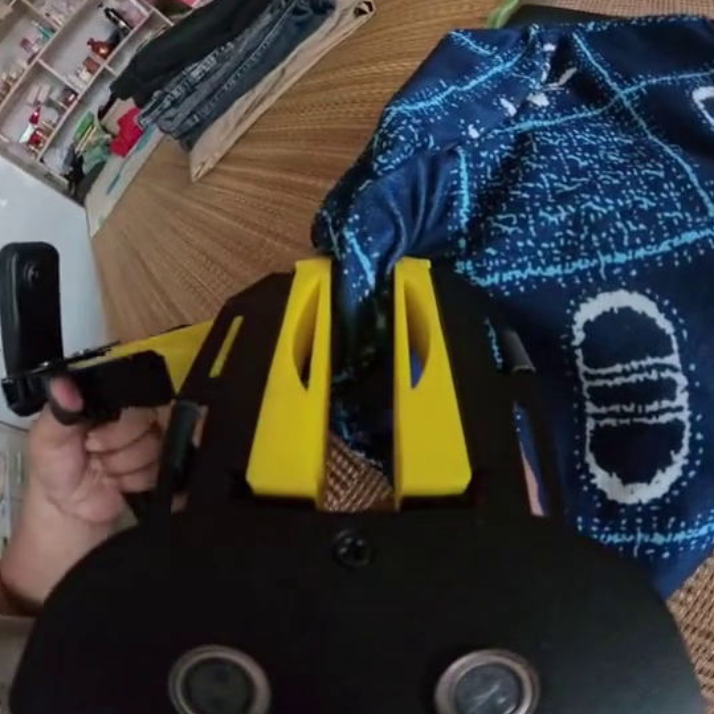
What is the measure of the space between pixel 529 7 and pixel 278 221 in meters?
0.362

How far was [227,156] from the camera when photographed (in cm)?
52.6

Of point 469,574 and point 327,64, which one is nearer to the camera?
point 469,574

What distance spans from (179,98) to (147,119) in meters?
0.068

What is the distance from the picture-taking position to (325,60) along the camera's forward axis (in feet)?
1.458

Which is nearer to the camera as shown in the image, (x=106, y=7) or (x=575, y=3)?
(x=575, y=3)

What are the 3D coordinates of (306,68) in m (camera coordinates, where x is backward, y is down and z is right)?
(-0.460, -0.440, -0.083)

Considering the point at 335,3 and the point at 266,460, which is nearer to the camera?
the point at 266,460

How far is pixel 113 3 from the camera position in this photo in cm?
133.5

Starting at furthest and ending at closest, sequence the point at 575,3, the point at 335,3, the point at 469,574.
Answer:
the point at 335,3
the point at 575,3
the point at 469,574

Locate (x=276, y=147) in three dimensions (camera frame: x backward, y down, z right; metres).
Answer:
(-0.441, -0.275, -0.112)

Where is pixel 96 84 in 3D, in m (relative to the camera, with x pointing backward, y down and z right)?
(-1.622, -1.623, -1.744)

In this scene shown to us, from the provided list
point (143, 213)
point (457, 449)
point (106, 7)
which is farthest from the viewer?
point (106, 7)

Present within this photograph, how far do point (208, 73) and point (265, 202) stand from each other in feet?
1.028

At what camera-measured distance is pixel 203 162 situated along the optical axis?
54.5 cm

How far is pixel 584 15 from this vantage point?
0.677ft

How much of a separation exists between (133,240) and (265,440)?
80.8 centimetres

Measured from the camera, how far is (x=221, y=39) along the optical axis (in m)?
0.439

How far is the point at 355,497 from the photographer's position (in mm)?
252

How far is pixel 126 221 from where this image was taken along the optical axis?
0.792 meters

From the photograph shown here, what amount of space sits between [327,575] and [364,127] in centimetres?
40.0

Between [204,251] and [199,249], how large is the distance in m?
0.018

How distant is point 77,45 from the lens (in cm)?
140.8
